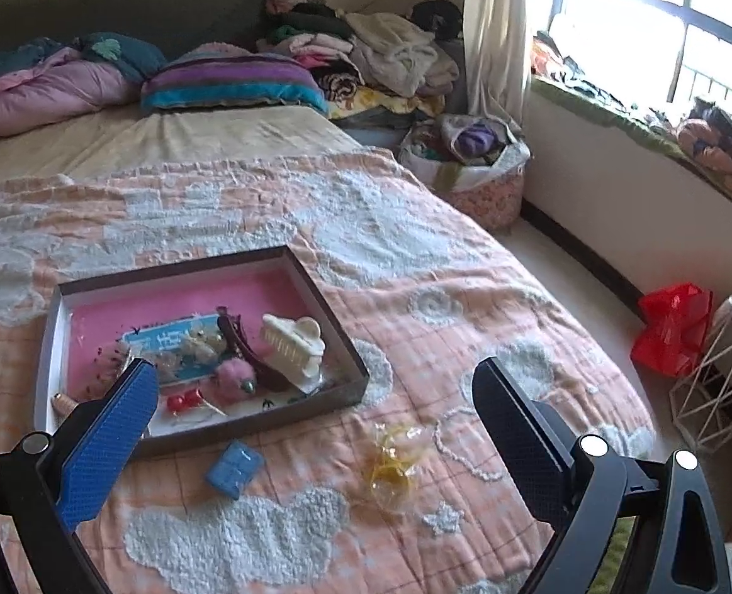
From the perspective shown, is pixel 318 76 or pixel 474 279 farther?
pixel 318 76

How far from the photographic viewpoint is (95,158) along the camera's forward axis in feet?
2.262

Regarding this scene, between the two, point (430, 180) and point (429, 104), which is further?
point (429, 104)

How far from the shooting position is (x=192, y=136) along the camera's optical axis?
2.846 feet

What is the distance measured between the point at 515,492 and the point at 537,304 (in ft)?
0.968

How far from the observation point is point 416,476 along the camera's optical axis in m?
0.316

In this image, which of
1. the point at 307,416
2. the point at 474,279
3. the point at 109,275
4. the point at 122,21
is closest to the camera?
the point at 307,416

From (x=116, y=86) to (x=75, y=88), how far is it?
147 millimetres

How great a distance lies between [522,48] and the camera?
4.725 feet

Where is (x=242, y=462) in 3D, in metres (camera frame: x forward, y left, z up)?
(0.276, 0.093, -0.133)

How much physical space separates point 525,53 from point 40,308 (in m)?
1.980

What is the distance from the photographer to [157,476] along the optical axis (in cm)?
26.2

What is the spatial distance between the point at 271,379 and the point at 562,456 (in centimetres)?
30.7

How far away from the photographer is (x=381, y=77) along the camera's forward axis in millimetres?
1586

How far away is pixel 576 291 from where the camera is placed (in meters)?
1.462

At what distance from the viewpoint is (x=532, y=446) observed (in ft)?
0.269

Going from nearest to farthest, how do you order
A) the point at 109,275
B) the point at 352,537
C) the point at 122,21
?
the point at 352,537 → the point at 109,275 → the point at 122,21

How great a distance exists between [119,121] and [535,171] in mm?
1786

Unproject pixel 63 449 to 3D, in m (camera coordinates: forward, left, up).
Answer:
(0.058, 0.061, -0.035)

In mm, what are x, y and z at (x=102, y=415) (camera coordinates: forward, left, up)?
(72, 60, -30)

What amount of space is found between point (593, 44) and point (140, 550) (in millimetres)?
2615

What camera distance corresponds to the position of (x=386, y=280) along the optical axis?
1.691 feet
